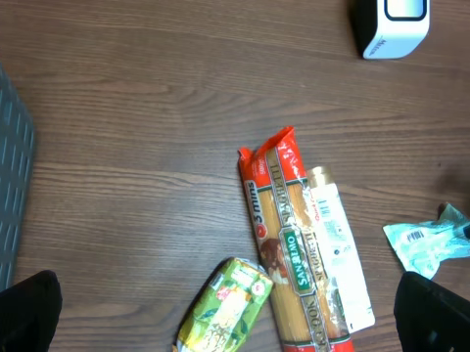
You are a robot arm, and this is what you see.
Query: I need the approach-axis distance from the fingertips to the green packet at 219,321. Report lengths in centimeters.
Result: About 17.5 centimeters.
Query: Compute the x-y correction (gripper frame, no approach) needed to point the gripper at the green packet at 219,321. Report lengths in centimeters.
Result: Left 0.2 centimeters / down 22.8 centimeters.
